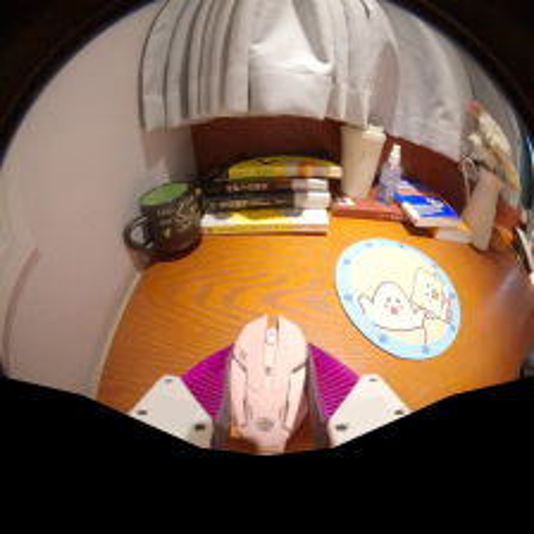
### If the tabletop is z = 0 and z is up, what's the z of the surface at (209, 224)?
It's 20 millimeters up.

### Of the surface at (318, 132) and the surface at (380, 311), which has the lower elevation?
It's the surface at (380, 311).

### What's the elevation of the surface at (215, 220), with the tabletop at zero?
Its height is 21 millimeters.

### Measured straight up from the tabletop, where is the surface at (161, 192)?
It's 92 millimeters up.

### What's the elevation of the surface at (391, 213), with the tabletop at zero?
It's 20 millimeters up.

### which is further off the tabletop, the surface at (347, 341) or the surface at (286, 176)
It's the surface at (286, 176).

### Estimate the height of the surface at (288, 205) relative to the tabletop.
It's 35 millimeters up.

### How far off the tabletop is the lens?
It's 203 millimeters up.

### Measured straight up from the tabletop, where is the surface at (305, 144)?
It's 106 millimeters up.

